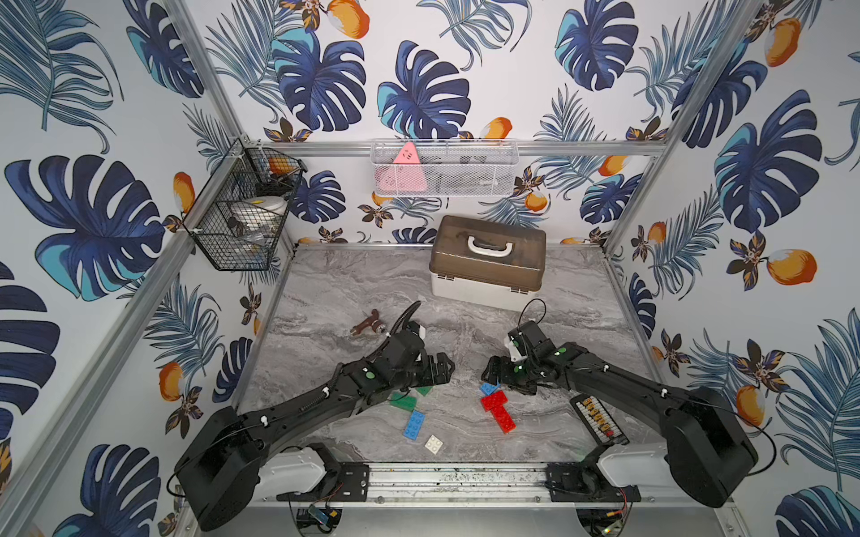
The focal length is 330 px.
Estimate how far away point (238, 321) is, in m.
0.977
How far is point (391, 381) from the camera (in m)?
0.628
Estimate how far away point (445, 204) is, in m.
1.139
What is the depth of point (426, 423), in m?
0.846
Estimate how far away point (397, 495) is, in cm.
75.1
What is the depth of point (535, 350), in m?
0.684
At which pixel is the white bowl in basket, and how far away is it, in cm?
(277, 204), 85.1 cm
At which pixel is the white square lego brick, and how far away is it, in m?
(434, 444), 0.801 m
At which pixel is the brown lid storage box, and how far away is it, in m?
(483, 262), 0.915 m
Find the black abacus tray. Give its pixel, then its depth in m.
(590, 408), 0.850 m
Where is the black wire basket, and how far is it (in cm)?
(238, 223), 83.6 cm
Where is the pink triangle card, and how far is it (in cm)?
(402, 175), 88.3 cm
